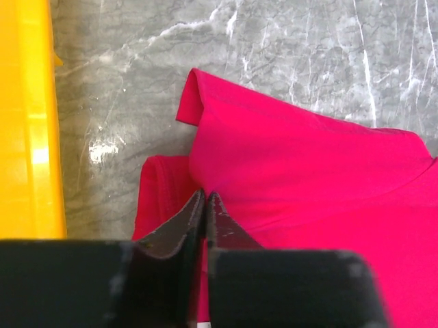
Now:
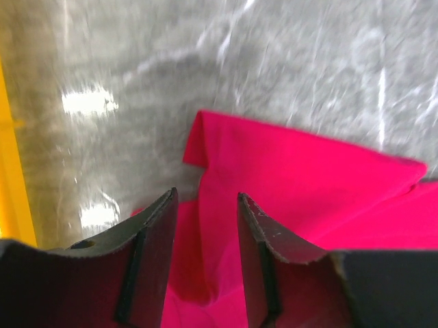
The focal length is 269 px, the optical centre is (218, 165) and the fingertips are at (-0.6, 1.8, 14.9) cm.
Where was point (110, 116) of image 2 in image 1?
[135, 71]
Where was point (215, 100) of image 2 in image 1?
[226, 65]
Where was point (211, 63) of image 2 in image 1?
[221, 34]
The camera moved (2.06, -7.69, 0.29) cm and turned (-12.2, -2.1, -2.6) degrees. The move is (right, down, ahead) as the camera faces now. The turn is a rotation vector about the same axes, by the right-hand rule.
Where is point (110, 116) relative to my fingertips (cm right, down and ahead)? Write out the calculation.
Same point in image 1: (135, 71)
Lens distortion: small
Without the rotation = (135, 71) rotated by (12.2, 2.1, 2.6) degrees = (144, -2)
Shift in y = -2 - 116 = -118 px
Pixels from centre = -2 - 165 = -167 px
Depth = (focal length * move down - pixels from centre * move ahead) / shift = (269 * (-7.69) - (-167) * 0.29) / (-118) = (-2068.61 - (-48.43)) / (-118) = -2020.18 / (-118) = 17.1 cm
Right of the camera = (x - centre x) * depth / focal length = (110 - 218) * 17.1 / 269 = -6.9 cm
Down from the camera = (y - centre y) * depth / focal length = (116 - 165) * 17.1 / 269 = -3.1 cm
From the fingertips = (right, down, depth) - fingertips = (-6.9, -3.1, 17.1) - (-0.6, 1.8, 14.9) = (-6.3, -4.9, 2.2) cm
Is that point where the fingertips would close? no
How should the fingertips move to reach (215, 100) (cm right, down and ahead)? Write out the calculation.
Same point in image 1: (226, 65)
Lens distortion: small
Without the rotation = (226, 65) rotated by (12.2, 2.1, 2.6) degrees = (244, -7)
Shift in y = -7 - 100 = -107 px
Pixels from centre = -7 - 165 = -172 px
Depth = (focal length * move down - pixels from centre * move ahead) / shift = (269 * (-7.69) - (-172) * 0.29) / (-107) = (-2068.61 - (-49.88)) / (-107) = -2018.73 / (-107) = 18.9 cm
Right of the camera = (x - centre x) * depth / focal length = (215 - 218) * 18.9 / 269 = -0.2 cm
Down from the camera = (y - centre y) * depth / focal length = (100 - 165) * 18.9 / 269 = -4.6 cm
From the fingertips = (right, down, depth) - fingertips = (-0.2, -4.6, 18.9) - (-0.6, 1.8, 14.9) = (0.4, -6.4, 4.0) cm
Is that point where the fingertips would close? no
